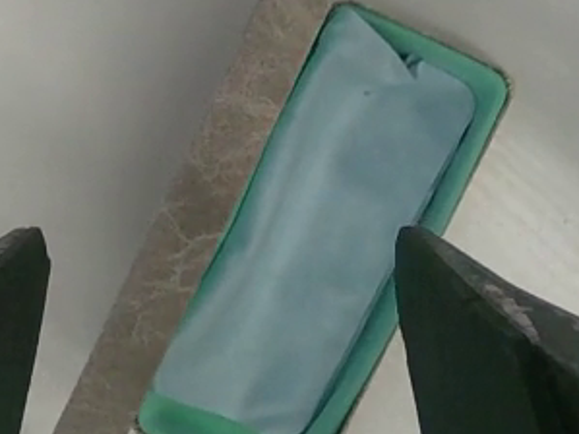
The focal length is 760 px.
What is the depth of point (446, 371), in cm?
11.2
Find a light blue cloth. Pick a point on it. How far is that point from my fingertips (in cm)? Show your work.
Where the fingertips would meet: at (217, 239), depth ≈ 14.9 cm
Light blue cloth: at (368, 128), depth ≈ 25.7 cm
Ahead = object depth - fingertip depth = 25.7 - 14.9 = 10.8 cm
Right of the fingertips ≈ 5.0 cm
Down from the fingertips ≈ -2.4 cm
Distance = sqrt(ahead^2 + right^2 + down^2) = sqrt(10.8^2 + 5.0^2 + (-2.4)^2) = 12.1 cm
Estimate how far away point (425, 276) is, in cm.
12.4
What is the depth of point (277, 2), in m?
0.181
